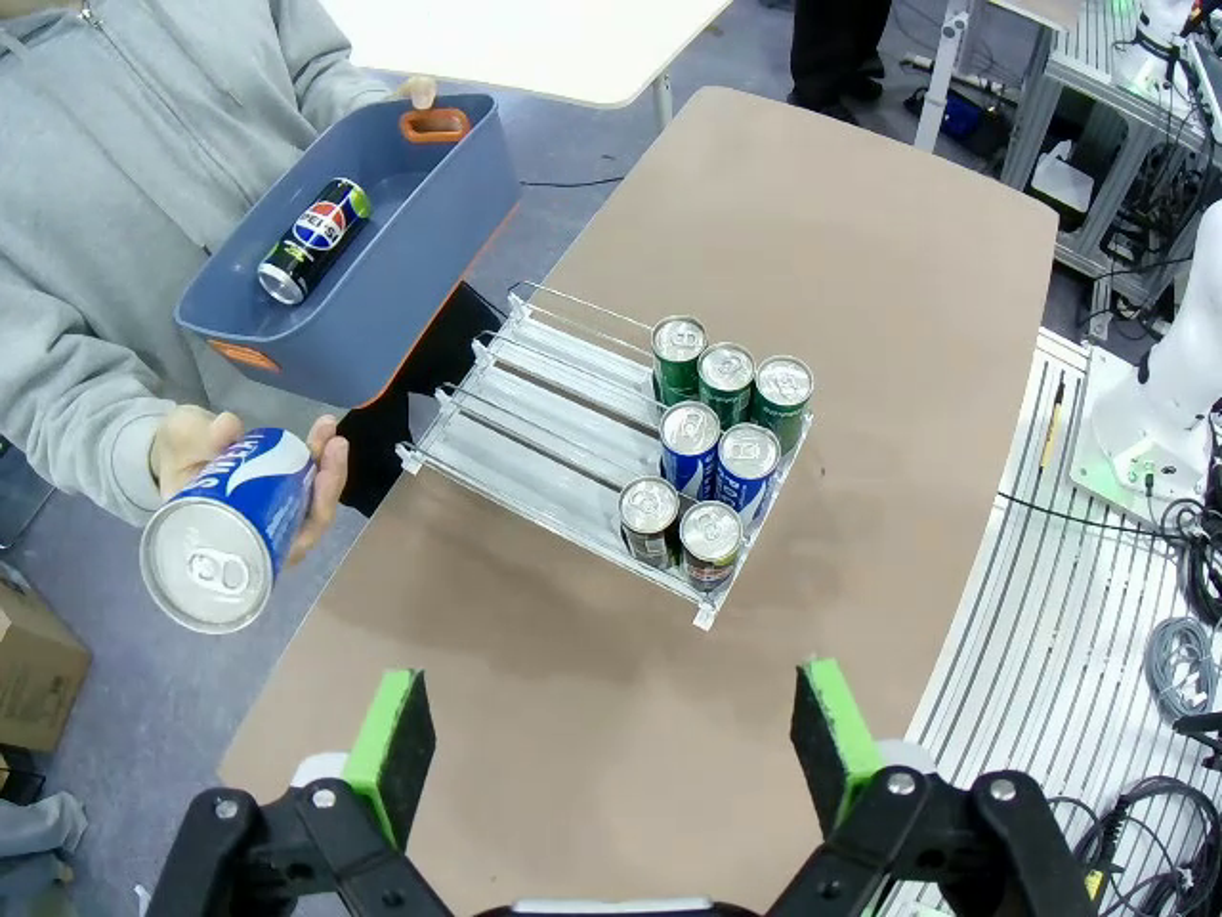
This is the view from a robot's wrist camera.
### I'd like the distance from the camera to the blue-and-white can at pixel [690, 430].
57.6 cm

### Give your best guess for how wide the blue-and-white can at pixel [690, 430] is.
4.3 cm

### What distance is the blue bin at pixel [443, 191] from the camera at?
51.5 cm

